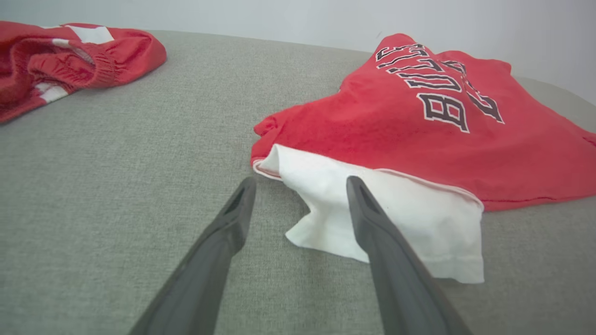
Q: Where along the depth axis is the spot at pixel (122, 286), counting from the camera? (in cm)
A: Approximately 12 cm.
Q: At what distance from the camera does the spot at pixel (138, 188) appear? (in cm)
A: Approximately 15 cm.
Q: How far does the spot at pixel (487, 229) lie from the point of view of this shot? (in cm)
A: Approximately 16 cm.
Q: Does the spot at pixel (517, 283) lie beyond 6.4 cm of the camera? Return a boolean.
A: True
